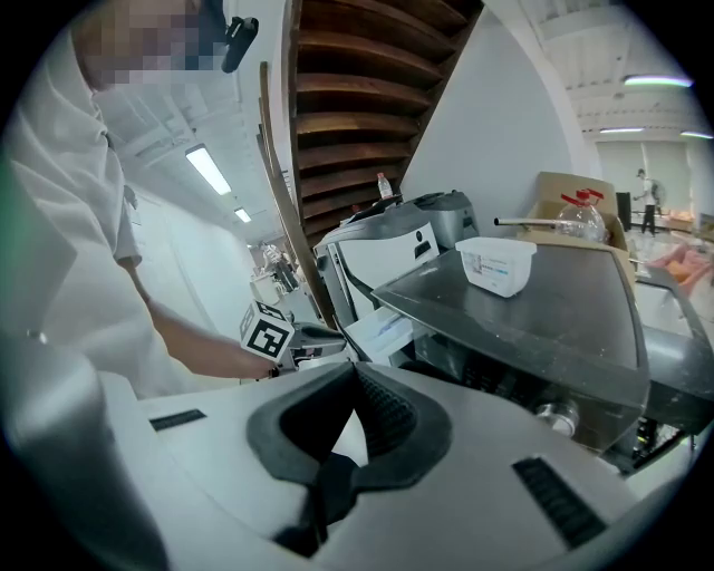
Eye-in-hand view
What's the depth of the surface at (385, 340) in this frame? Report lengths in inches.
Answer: That's 14.8in.
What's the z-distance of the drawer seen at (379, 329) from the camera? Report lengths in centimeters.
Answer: Depth: 42.1cm.
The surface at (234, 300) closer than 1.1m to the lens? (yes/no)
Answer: no
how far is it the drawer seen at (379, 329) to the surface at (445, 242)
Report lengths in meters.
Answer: I get 0.994m.
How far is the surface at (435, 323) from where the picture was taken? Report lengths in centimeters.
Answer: About 28.6cm.
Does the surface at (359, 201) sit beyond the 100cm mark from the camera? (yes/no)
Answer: yes
